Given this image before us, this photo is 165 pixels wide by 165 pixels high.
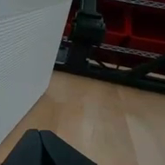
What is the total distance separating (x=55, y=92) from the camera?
0.615 meters

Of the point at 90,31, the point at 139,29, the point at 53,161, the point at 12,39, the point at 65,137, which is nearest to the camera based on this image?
the point at 53,161

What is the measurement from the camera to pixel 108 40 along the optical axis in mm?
1970

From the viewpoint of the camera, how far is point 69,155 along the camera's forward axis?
0.270 ft

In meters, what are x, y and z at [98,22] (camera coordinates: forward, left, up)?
(0.710, -0.034, 0.145)

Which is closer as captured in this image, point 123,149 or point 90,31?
point 123,149

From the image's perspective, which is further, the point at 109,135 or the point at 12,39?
the point at 109,135

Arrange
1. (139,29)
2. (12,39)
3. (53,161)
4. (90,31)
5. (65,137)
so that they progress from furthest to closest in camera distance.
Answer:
(139,29), (90,31), (65,137), (12,39), (53,161)

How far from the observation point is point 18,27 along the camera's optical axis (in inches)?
11.43

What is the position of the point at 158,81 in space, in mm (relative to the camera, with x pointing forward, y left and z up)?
(795, -190, 2)

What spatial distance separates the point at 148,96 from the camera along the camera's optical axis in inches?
28.75

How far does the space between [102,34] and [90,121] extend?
270mm

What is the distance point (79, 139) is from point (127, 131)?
10.7 cm

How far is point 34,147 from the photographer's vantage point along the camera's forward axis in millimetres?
86

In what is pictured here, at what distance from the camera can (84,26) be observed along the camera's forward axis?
704 millimetres

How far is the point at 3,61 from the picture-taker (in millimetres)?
286

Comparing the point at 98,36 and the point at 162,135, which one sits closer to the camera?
the point at 162,135

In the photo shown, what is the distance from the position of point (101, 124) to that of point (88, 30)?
27.3 centimetres

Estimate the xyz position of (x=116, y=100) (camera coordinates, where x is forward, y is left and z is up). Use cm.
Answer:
(65.8, -7.2, -4.0)

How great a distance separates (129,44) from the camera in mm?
1981

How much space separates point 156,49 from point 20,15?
1.785 metres

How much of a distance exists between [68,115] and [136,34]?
1567 millimetres

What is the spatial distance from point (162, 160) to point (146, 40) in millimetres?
1567
